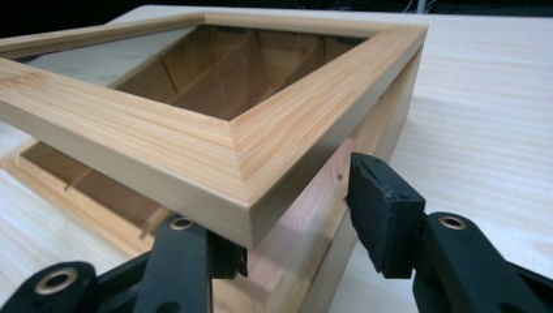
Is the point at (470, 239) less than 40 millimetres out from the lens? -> No.
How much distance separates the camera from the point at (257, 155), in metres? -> About 0.071 metres.
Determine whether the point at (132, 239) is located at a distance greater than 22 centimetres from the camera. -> No.
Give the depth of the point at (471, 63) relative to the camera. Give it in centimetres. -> About 31.9 centimetres.
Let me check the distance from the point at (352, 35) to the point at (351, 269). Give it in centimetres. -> About 18.1 centimetres.
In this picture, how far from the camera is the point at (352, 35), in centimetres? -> About 23.5 centimetres.
